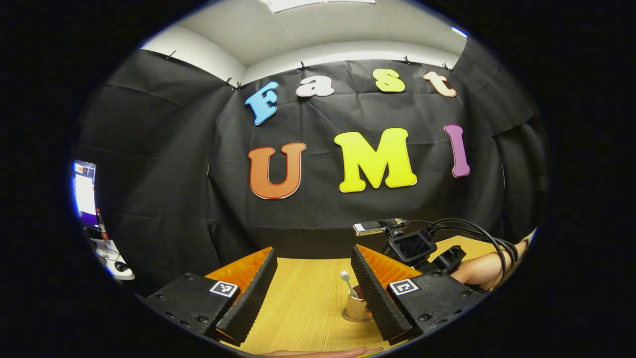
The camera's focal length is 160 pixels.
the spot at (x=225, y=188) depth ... 63.7 cm
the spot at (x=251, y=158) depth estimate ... 71.4 cm
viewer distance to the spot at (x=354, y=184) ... 63.4 cm
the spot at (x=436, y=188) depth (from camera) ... 55.7 cm
